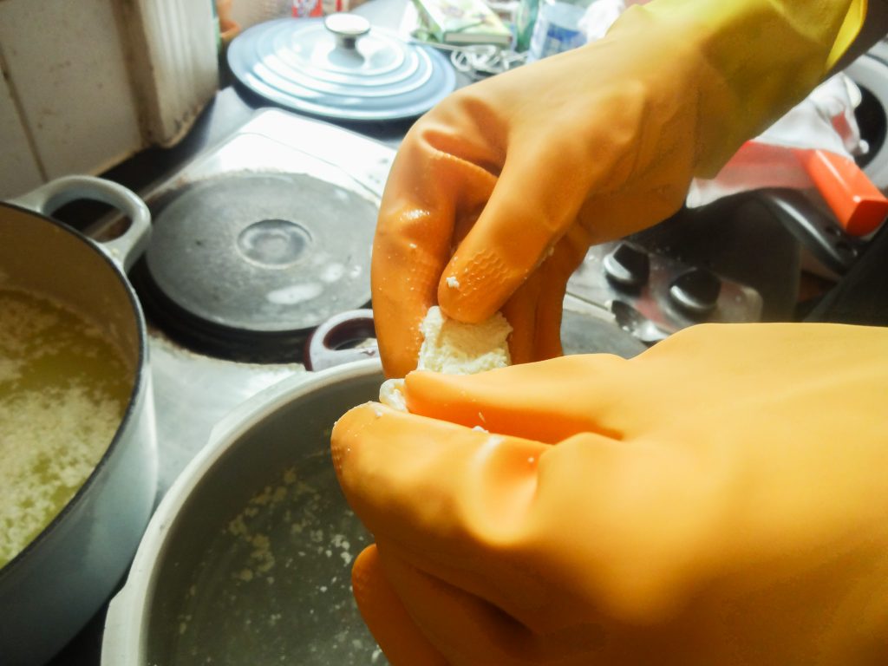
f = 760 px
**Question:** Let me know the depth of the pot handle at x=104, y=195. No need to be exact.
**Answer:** ~19 in

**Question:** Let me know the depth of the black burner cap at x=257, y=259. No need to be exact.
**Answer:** ~23 in

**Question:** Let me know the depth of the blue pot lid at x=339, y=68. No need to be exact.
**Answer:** ~30 in

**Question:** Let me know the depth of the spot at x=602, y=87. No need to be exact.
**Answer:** ~17 in

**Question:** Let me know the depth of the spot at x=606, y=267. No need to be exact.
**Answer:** ~25 in

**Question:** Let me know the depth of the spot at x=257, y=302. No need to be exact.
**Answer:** ~22 in

